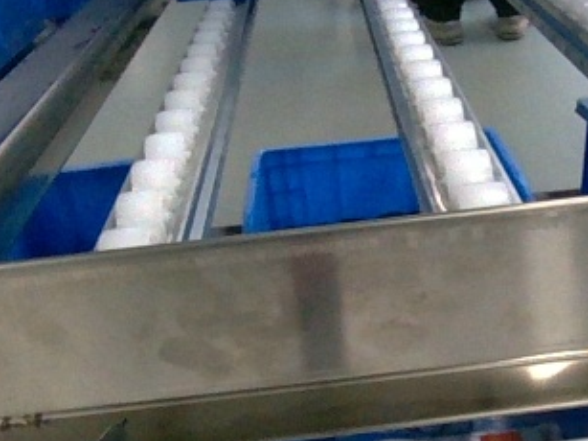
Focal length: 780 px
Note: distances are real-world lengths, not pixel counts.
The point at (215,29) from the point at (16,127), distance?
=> 271 mm
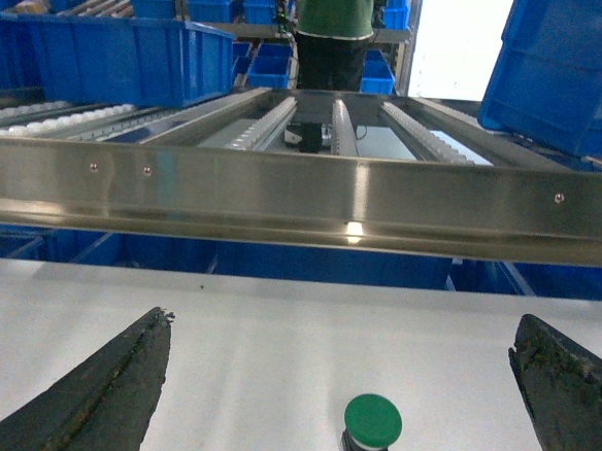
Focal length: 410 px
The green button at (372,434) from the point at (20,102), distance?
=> 986 mm
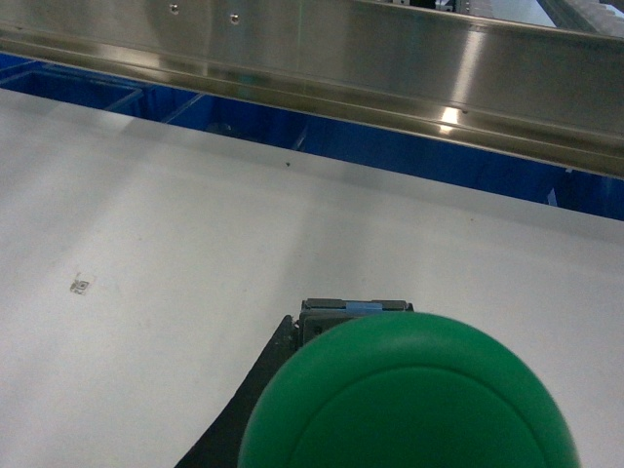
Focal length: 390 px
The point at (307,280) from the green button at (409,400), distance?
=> 288 mm
